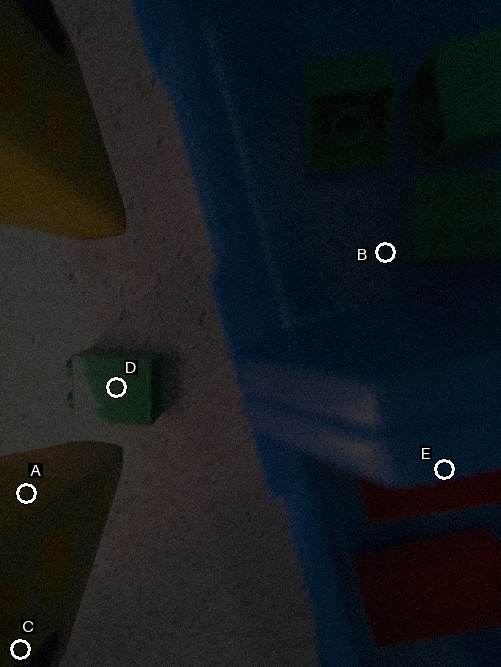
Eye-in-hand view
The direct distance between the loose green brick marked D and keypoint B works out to 0.134m.
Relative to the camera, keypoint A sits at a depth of 0.064m.
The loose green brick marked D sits 0.184m from the camera.
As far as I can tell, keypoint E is 0.077m from the camera.
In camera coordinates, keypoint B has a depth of 0.177m.
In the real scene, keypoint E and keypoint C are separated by 0.073m, point to point.
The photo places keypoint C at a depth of 0.054m.
